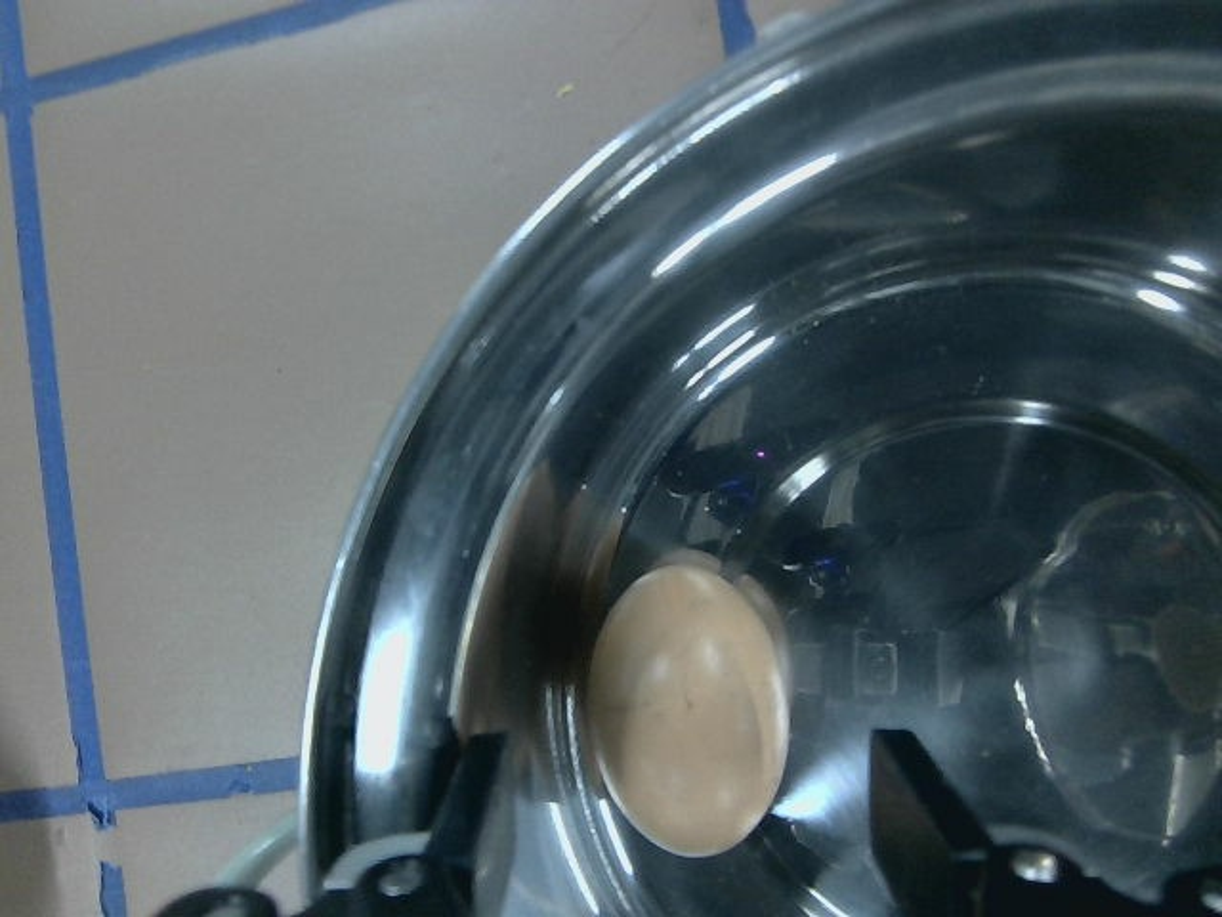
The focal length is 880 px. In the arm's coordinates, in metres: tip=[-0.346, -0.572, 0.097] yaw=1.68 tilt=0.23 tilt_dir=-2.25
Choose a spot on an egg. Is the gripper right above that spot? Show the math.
Egg: at (684, 688)
Where the gripper would land: (694, 746)
Gap right in the picture ≈ -0.002 m
Gap up in the picture ≈ 0.012 m
Picture right, in the arm's axes = (cos(yaw), sin(yaw)) = (cos(1.68), sin(1.68)) = (-0.109, 0.994)
Picture up, in the arm's axes = (-sin(yaw), cos(yaw)) = (-0.994, -0.109)
Move = gap right · picture right + gap up · picture up = -0.002 · (-0.109, 0.994) + 0.012 · (-0.994, -0.109) = (-0.012, -0.003) m
New position = tip + move = (-0.346, -0.572) + (-0.012, -0.003) = (-0.358, -0.575) m
Length of the move = √((-0.012)² + (-0.003)²) = 0.012 m
Lined up (within 0.02 m)? 0.012 < 0.02, so yes
